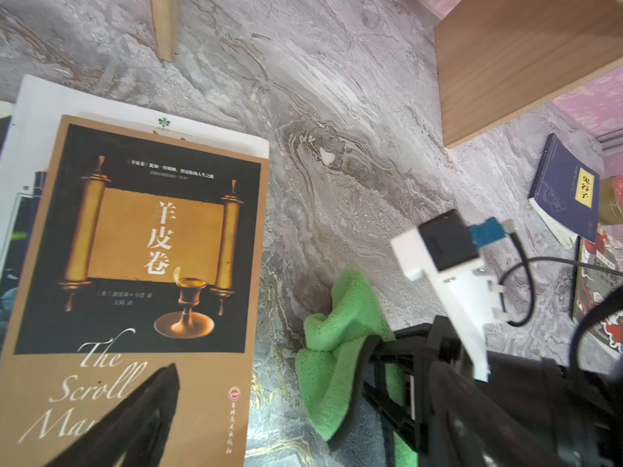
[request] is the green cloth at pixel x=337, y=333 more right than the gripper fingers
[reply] Yep.
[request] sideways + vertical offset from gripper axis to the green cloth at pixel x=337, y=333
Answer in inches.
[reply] 1.0 inches to the right, 2.7 inches down.
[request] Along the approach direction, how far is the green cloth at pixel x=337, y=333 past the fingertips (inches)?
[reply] Approximately 3.3 inches.
